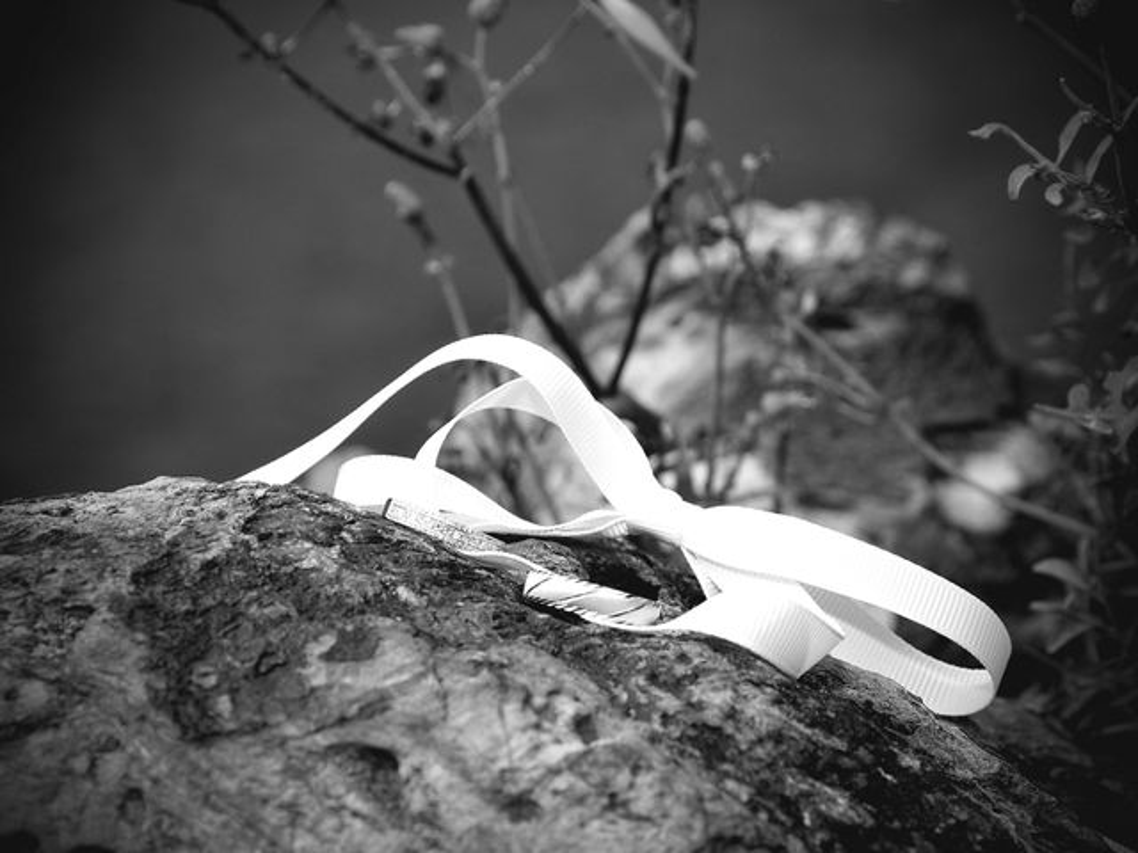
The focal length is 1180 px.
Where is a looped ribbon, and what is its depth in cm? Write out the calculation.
Pixel: (722, 548)
Opposite edges: (365, 404), (1005, 665)
Size in the image = sqrt((1005 - 365)^2 + (665 - 404)^2) = 691 px
Real size: about 15.0 cm
Depth = focal length * real size / size in the image = 1180 * 15.0 / 691 = 25.6 cm
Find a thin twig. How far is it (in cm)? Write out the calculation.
Pixel: (520, 271)
Opposite edges: (450, 153), (596, 395)
Size in the image = sqrt((596 - 450)^2 + (395 - 153)^2) = 283 px
Real size: about 9.8 cm
Depth = focal length * real size / size in the image = 1180 * 9.8 / 283 = 40.9 cm
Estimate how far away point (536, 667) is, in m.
0.23
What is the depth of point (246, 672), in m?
0.22
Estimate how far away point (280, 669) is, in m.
0.22
